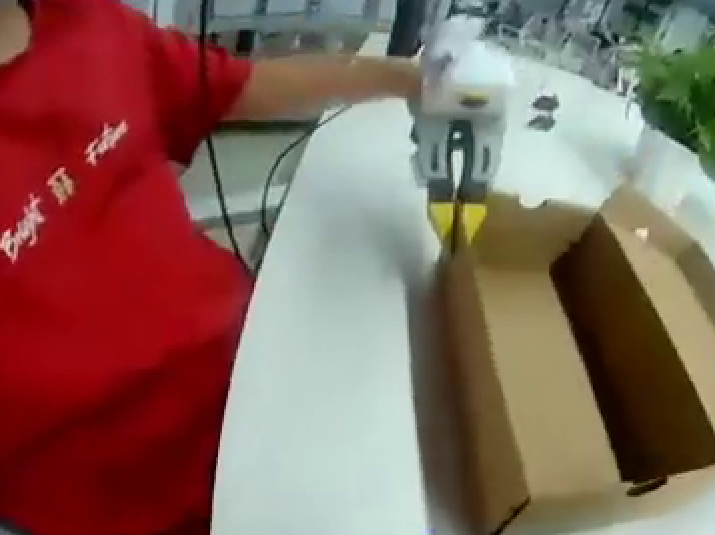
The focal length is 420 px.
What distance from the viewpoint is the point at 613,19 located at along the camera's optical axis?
4.13 metres

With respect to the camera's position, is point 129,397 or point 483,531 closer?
point 483,531

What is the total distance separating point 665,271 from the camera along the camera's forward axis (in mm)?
374

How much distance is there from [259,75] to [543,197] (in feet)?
1.43

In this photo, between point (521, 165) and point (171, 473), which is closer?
point (171, 473)

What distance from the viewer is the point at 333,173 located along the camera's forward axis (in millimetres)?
571

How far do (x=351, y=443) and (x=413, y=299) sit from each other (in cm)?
15.9

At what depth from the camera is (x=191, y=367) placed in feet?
1.05

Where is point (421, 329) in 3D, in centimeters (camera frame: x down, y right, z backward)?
(5.5, 5.7, -36.6)

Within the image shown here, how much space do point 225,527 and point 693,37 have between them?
642.3cm

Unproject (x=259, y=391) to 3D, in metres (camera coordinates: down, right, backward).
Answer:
(0.089, -0.079, -0.309)

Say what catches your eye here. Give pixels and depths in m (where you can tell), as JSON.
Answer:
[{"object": "potted plant", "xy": [707, 97], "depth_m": 0.508}, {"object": "red shirt", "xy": [73, 269]}, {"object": "box", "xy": [513, 389]}]

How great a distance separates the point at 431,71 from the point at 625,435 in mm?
345

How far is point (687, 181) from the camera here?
0.63 m

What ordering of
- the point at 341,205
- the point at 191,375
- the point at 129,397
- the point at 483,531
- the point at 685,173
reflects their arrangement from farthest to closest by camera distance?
the point at 685,173, the point at 341,205, the point at 191,375, the point at 129,397, the point at 483,531

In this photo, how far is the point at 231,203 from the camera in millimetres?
640

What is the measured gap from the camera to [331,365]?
33.1cm

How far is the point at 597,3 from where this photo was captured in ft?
13.42
